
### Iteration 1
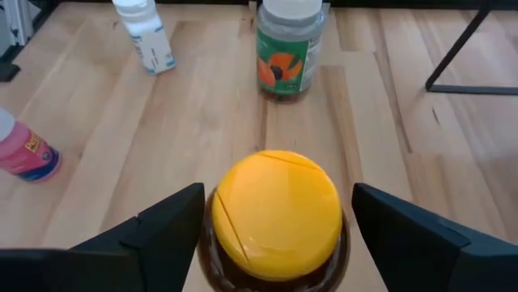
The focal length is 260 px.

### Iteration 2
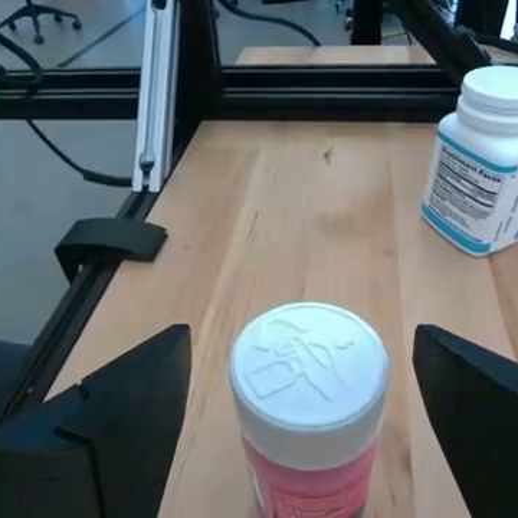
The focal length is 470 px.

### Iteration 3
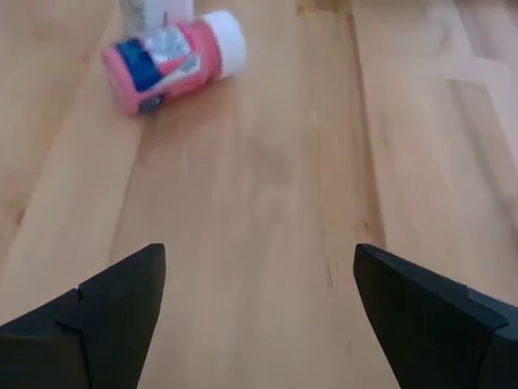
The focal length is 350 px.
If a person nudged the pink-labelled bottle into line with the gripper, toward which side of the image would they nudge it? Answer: Right.
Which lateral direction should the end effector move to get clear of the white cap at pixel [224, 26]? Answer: Right.
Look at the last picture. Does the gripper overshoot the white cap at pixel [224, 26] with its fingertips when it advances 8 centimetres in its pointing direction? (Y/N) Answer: N.
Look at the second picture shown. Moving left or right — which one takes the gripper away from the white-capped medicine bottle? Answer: Left.
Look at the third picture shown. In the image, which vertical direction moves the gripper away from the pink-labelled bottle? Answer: Down.
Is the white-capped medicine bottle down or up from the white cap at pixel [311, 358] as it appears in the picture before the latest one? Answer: Up.
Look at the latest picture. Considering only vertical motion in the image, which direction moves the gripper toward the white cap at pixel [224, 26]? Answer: Up.
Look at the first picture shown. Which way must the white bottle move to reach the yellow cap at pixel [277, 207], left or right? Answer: Right.
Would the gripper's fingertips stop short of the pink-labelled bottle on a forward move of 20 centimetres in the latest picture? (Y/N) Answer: N.
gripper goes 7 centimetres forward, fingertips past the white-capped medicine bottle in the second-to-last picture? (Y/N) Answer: N.
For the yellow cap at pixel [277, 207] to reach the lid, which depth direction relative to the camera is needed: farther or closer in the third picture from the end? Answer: Farther.
